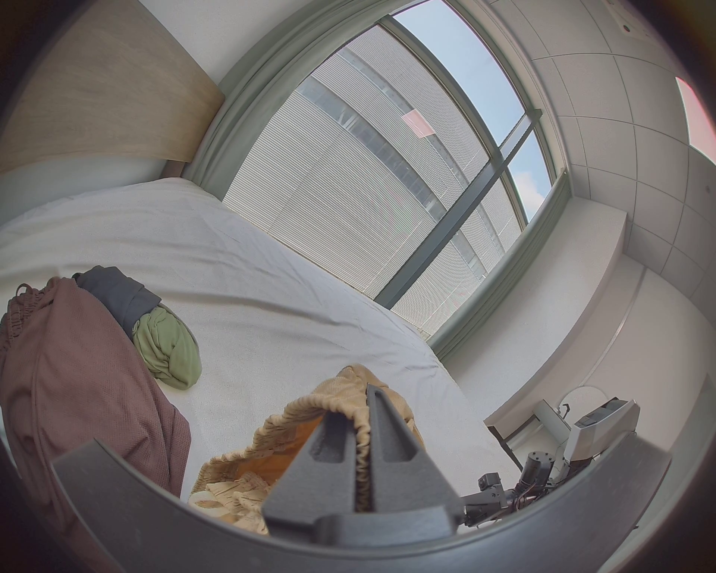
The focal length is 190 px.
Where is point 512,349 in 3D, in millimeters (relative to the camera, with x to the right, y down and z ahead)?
(1519, 615, 1519)

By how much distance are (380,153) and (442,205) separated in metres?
0.65

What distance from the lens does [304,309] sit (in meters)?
0.64

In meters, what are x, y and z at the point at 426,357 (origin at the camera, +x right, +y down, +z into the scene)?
(0.442, 0.450, 1.149)

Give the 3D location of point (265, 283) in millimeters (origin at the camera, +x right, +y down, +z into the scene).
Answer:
(-299, -11, 595)

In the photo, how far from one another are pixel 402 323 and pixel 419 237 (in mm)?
694

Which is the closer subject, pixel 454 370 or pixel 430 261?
pixel 430 261

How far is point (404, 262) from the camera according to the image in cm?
154.6

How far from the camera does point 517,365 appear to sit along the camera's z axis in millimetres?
1422

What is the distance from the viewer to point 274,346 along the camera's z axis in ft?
1.35

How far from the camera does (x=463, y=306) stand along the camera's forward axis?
173.7 cm

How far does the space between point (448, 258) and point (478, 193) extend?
1.924ft

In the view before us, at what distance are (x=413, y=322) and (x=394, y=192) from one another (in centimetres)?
111.2

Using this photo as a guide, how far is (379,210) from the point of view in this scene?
1281 millimetres

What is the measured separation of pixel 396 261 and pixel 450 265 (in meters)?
0.48

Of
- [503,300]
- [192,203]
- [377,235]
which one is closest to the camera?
[192,203]

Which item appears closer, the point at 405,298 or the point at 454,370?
the point at 405,298

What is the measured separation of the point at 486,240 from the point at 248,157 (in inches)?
77.79

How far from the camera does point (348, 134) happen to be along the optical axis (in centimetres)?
98.7

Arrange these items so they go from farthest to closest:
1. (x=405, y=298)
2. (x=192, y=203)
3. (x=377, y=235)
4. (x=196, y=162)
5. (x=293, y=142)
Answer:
(x=405, y=298)
(x=377, y=235)
(x=293, y=142)
(x=196, y=162)
(x=192, y=203)

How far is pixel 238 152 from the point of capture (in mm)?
760

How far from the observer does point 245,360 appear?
0.33 meters

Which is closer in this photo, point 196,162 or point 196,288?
point 196,288
